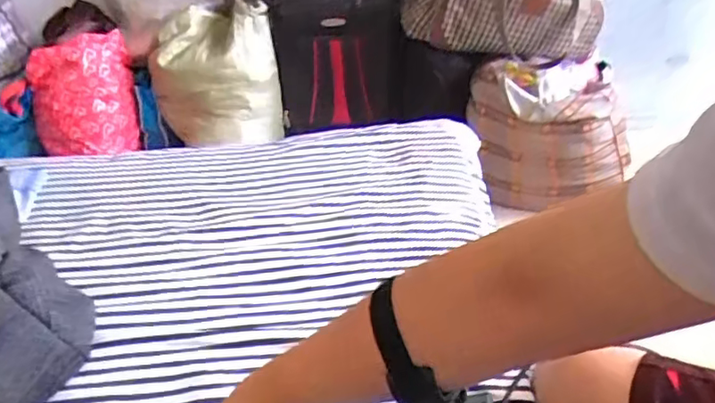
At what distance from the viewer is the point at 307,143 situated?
1.07 metres

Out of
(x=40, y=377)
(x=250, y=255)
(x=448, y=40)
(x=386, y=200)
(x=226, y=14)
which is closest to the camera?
(x=40, y=377)

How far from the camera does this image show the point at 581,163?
61.42 inches

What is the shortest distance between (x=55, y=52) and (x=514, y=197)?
1.27m

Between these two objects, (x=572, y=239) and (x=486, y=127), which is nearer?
(x=572, y=239)

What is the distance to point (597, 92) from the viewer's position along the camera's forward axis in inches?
58.35

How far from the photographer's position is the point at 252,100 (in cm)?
169.6

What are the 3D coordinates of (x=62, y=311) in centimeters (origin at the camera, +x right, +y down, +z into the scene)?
(-32.9, 12.3, 67.6)

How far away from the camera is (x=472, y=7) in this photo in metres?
1.54

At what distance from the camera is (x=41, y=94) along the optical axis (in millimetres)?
1644

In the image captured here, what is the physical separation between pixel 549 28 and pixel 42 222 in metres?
1.25

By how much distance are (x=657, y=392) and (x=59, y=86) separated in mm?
1625

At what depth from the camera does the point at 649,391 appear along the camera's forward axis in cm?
52.4

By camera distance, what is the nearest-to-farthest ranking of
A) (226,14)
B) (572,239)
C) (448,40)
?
1. (572,239)
2. (448,40)
3. (226,14)

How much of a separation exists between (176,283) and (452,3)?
3.571 ft

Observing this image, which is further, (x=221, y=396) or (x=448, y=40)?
(x=448, y=40)

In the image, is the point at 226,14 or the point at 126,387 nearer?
the point at 126,387

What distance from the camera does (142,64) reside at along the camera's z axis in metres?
1.83

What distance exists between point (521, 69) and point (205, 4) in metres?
0.90

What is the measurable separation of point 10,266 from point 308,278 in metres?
0.34

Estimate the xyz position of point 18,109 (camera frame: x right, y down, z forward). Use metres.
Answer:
(-0.935, -0.254, 1.665)

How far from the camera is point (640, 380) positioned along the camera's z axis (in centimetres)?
53.1

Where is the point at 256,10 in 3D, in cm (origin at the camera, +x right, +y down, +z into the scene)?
(-28.4, -53.6, 169.4)
